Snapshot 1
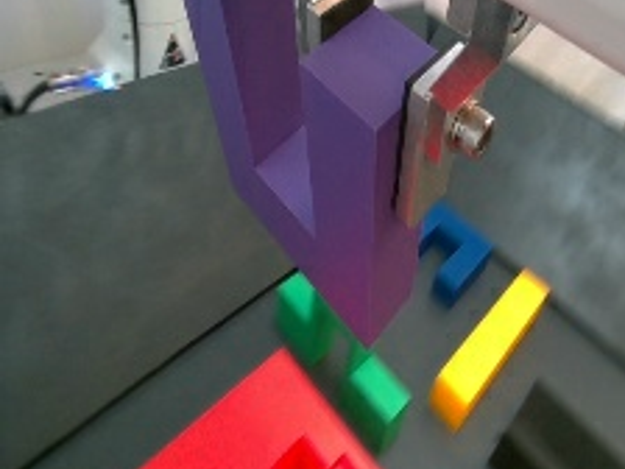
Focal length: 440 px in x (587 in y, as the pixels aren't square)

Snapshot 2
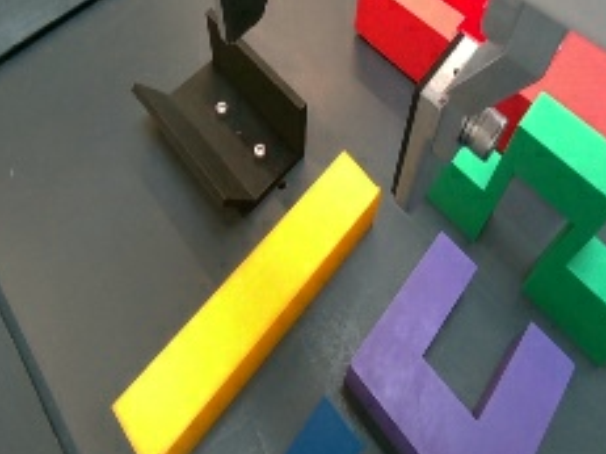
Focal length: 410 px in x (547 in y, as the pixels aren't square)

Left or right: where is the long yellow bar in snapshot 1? right
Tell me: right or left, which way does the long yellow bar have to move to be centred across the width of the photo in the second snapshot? right
